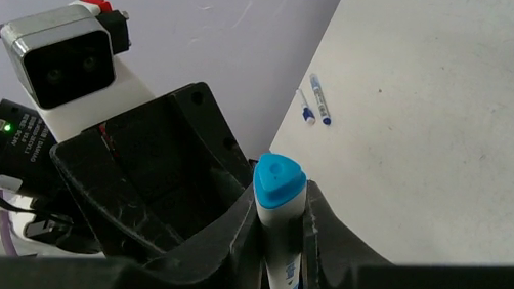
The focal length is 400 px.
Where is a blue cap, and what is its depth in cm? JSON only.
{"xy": [280, 178], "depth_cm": 10.2}
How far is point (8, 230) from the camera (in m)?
0.38
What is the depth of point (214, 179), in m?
0.22
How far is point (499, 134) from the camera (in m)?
0.36
